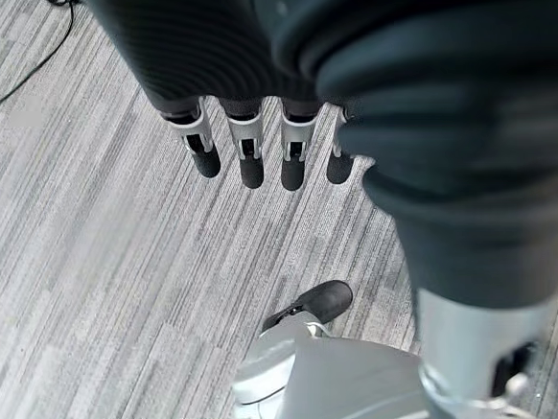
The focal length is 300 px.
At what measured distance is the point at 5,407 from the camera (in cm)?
53.9

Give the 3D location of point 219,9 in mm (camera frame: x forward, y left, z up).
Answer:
(63, 12, 41)

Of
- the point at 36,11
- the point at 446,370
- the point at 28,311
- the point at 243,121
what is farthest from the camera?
the point at 36,11

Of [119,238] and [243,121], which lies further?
[119,238]

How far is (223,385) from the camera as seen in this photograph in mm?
508

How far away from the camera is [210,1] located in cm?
6.2

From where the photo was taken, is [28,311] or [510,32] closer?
[510,32]

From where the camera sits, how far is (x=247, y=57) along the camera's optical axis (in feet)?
0.242

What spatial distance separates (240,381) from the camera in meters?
0.275

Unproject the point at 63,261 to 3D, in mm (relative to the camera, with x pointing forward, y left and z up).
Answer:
(577, 417, -101)

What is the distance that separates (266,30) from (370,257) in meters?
0.496

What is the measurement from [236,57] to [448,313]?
0.262ft

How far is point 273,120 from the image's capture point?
583 mm

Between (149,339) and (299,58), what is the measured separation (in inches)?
23.42

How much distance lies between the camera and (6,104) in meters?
0.652

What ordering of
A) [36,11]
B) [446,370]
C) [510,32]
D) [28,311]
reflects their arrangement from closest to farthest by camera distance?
[510,32], [446,370], [28,311], [36,11]

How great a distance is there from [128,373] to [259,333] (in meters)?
0.249

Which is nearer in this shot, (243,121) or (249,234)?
(243,121)

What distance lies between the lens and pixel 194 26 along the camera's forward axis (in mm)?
66

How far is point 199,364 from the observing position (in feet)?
1.707

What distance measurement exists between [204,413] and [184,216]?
35.0 cm

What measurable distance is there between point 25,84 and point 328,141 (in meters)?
0.664

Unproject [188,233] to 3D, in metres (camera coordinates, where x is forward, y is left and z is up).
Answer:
(0.562, 0.171, -0.046)
